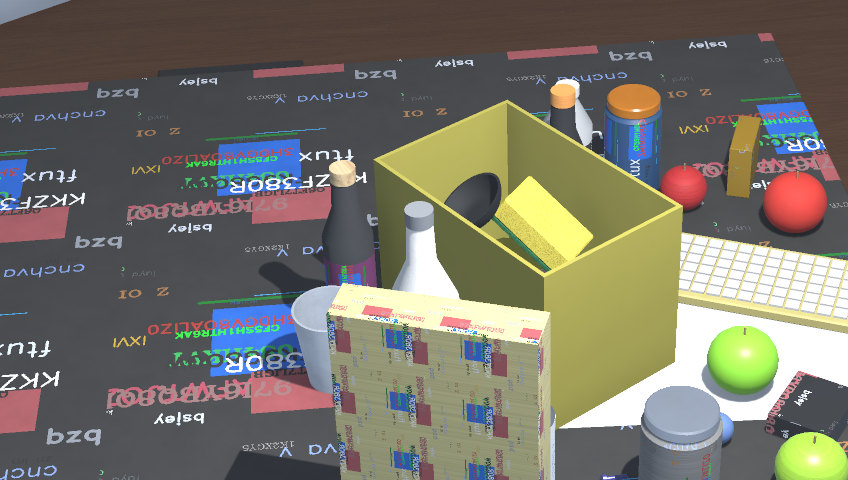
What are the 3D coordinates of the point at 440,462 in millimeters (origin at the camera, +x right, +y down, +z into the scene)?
(17, 223, 1808)

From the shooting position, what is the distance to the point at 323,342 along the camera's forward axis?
202.4 cm

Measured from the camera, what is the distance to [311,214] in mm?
2381

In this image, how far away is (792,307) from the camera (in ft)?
7.05

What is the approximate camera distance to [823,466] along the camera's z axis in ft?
6.10

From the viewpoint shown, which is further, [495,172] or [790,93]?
[790,93]

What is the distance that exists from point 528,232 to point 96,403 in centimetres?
53.5

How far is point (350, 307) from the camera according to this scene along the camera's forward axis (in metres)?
1.74

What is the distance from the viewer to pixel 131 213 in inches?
94.49

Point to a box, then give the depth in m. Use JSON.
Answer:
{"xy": [743, 156], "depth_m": 2.336}

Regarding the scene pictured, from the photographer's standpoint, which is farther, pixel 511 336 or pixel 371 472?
pixel 371 472

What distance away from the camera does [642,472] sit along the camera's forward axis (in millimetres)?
1885

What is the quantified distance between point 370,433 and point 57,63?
2374 millimetres

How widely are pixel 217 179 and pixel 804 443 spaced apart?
0.94 m

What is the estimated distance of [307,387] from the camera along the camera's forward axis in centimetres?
209.3

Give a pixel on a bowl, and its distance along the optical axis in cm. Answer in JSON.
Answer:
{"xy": [477, 198], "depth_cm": 209.4}

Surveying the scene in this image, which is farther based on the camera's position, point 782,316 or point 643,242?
point 782,316

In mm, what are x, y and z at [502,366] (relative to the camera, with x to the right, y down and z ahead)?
(74, 120, 1712)

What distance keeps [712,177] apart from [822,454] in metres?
0.63
